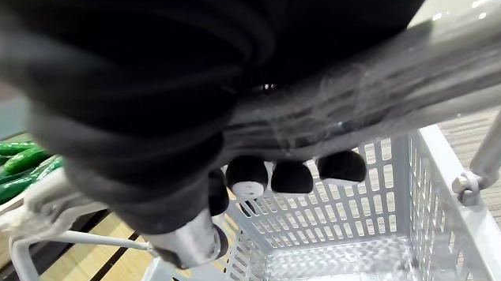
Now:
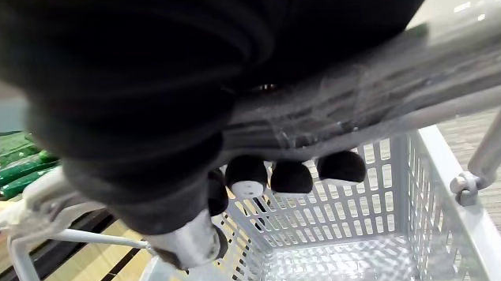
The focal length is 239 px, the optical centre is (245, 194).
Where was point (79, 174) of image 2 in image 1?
on the gripper
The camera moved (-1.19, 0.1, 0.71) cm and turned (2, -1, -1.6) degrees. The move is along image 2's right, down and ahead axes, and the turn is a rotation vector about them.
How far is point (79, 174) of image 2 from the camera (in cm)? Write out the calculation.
Same point in image 1: it moves with the camera, so can't triangulate
Estimated depth ≈ 5.9 cm
